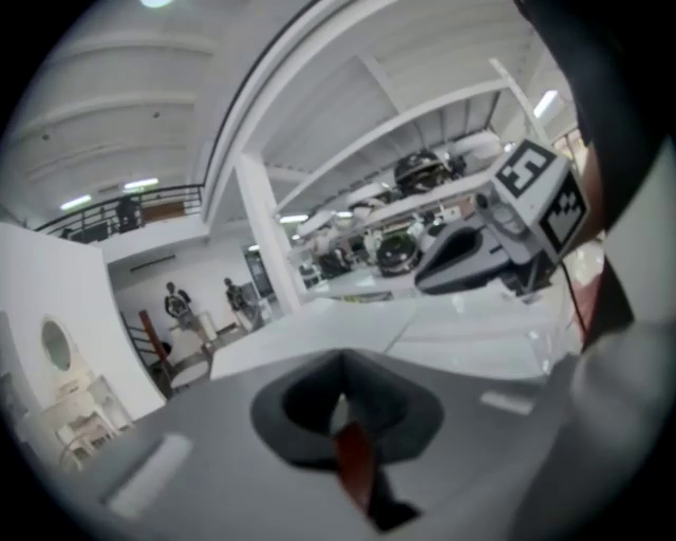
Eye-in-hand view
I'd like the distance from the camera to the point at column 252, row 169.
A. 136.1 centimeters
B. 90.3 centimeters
A.
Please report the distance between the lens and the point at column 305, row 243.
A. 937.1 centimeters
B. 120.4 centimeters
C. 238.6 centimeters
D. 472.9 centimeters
B.
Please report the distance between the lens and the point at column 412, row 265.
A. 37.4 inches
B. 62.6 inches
A.
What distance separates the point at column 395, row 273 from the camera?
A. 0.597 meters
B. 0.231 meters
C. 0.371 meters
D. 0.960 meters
D.
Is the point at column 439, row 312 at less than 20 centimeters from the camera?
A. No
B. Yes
A.
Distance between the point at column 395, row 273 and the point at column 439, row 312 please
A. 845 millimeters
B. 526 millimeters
B.
